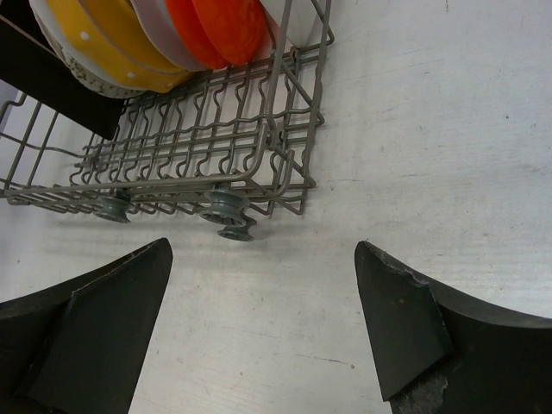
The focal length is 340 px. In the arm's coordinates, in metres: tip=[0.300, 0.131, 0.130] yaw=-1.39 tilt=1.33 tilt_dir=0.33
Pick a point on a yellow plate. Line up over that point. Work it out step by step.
Yellow plate: at (81, 34)
Spot straight below the gripper: (349, 290)
Gap right in the image ≈ -0.168 m
Gap up in the image ≈ 0.206 m
Image right, in the arm's axes = (cos(yaw), sin(yaw)) = (cos(-1.39), sin(-1.39)) = (0.180, -0.984)
Image up, in the arm's axes = (-sin(yaw), cos(yaw)) = (0.984, 0.180)
Move = gap right × image right + gap up × image up = -0.168 × (0.180, -0.984) + 0.206 × (0.984, 0.180) = (0.172, 0.202) m
New position = tip + move = (0.300, 0.131) + (0.172, 0.202) = (0.472, 0.333) m
Length of the move = √(0.172² + 0.202²) = 0.265 m
Lined up before moving (within 0.02 m)? 0.265 ≥ 0.02, so no
